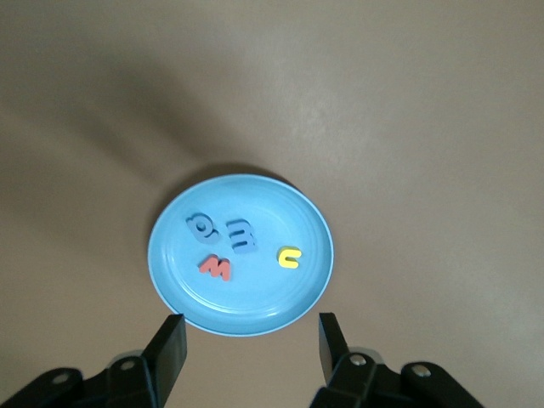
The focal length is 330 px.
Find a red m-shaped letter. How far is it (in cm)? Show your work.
Position in the image: (218, 267)
Edges: (203, 262), (230, 271)
Apparent size = sqrt((230 - 203)**2 + (271 - 262)**2) = 28 px
Physical size ~ 3.1 cm
Distance = focal length * physical size / apparent size = 330 * 3.1 / 28 = 36.5 cm
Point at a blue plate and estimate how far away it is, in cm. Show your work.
Position in the image: (240, 254)
Edges: (148, 255), (332, 255)
Apparent size = 332 - 148 = 184 px
Physical size ~ 19.4 cm
Distance = focal length * physical size / apparent size = 330 * 19.4 / 184 = 34.8 cm
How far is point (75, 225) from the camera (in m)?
0.345
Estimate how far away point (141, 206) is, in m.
0.344
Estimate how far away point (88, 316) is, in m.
0.386
